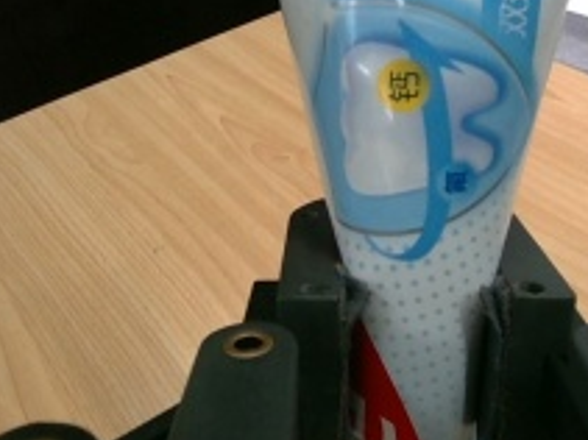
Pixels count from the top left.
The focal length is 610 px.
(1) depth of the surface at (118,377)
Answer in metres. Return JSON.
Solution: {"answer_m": 0.257}
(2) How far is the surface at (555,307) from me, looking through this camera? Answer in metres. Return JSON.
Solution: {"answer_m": 0.073}
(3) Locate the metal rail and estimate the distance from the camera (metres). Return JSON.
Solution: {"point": null, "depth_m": null}
